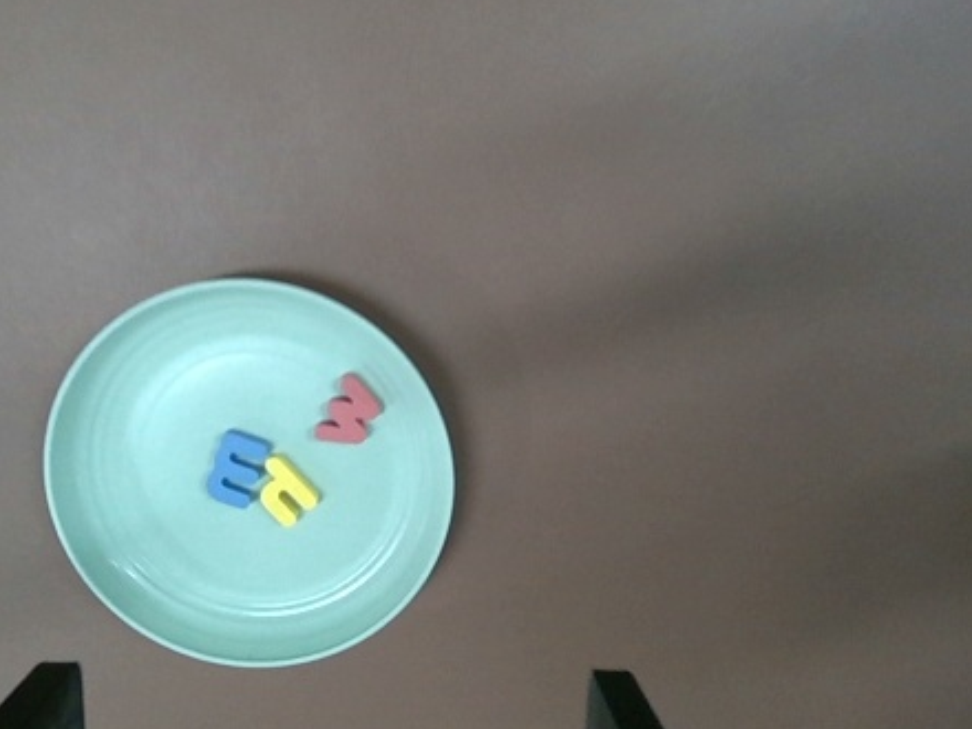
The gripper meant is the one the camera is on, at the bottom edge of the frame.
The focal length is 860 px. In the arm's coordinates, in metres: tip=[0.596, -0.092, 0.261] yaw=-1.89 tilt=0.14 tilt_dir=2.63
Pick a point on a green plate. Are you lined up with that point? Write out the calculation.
Green plate: pixel (210, 358)
Spot straight below the gripper: (383, 399)
Gap right in the image: about -0.085 m
Gap up in the image: about 0.021 m
Image right, in the arm's axes = (cos(yaw), sin(yaw)) = (cos(-1.89), sin(-1.89)) = (-0.314, -0.949)
Image up, in the arm's axes = (-sin(yaw), cos(yaw)) = (0.949, -0.314)
Move = gap right * image right + gap up * image up = -0.085 * (-0.314, -0.949) + 0.021 * (0.949, -0.314) = (0.047, 0.074) m
New position = tip + move = (0.596, -0.092) + (0.047, 0.074) = (0.643, -0.018) m
Length of the move = sqrt(0.047^2 + 0.074^2) = 0.088 m
Lined up (within 0.02 m)? 0.088 >= 0.02, so no
